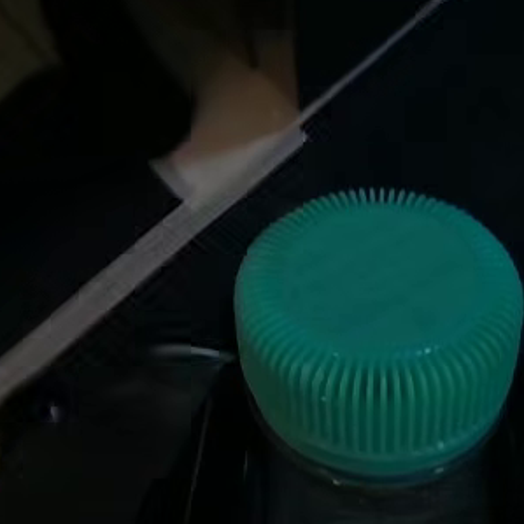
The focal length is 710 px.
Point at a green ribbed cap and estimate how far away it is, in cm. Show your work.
Position in the image: (379, 304)
Endpoints: (379, 191), (379, 477)
Size in the image = 477 - 191 = 286 px
Real size ≈ 3.1 cm
Depth = focal length * real size / size in the image = 710 * 3.1 / 286 = 7.7 cm
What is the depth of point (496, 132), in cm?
57.5
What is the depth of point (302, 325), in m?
0.070
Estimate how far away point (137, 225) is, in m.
0.580
